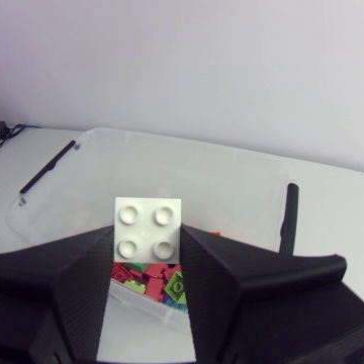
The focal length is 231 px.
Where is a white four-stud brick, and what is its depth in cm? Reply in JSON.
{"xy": [150, 239], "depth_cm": 10.2}
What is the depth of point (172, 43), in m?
0.423
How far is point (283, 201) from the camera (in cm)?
18.2
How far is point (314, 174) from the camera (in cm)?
40.9
